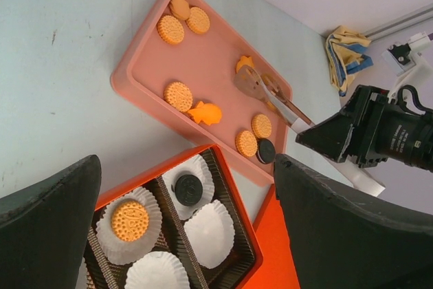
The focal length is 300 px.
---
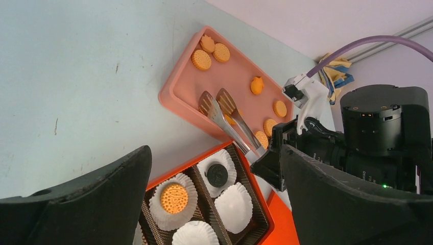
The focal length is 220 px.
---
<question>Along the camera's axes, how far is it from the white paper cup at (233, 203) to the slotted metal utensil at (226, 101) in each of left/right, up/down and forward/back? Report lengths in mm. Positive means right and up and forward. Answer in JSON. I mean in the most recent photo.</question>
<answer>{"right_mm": -15, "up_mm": 213, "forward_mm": 11}</answer>
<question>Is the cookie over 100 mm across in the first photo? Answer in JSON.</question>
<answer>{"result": false}</answer>
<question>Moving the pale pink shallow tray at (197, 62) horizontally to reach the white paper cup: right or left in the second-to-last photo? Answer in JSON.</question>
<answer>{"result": "left"}</answer>
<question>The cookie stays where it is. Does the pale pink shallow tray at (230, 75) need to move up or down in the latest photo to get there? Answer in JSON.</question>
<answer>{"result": "down"}</answer>
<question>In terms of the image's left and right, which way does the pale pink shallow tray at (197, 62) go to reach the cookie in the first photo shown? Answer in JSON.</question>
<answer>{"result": "left"}</answer>
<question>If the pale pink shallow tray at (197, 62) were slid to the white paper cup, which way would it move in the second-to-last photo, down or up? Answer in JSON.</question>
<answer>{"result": "down"}</answer>
